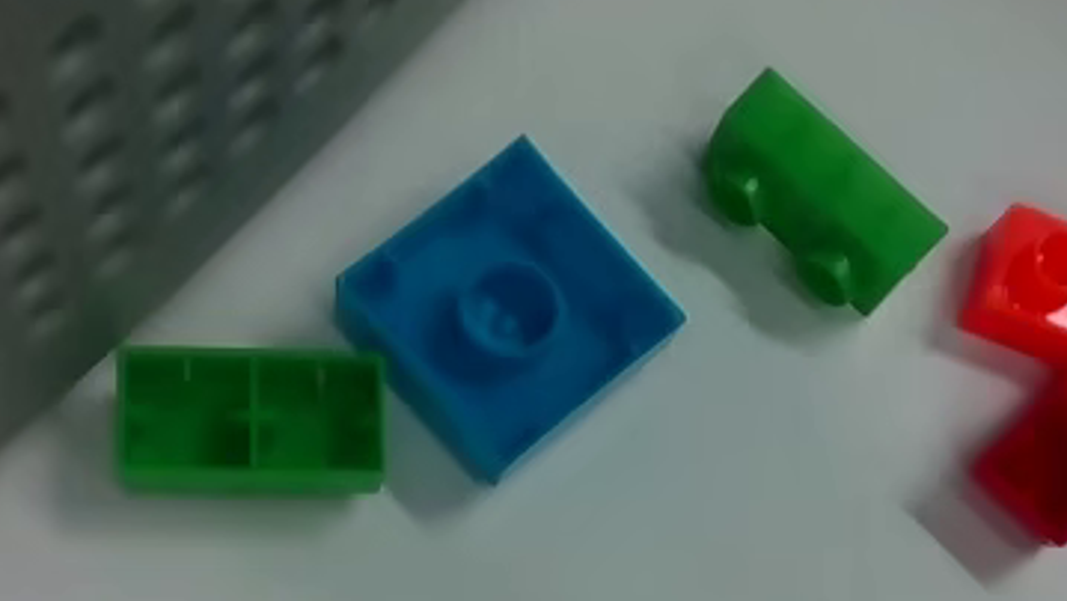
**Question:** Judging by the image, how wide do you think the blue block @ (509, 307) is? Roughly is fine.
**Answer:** Somewhere near 3 cm.

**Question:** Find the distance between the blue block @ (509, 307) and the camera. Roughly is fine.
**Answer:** It's roughly 23 cm from the lens.

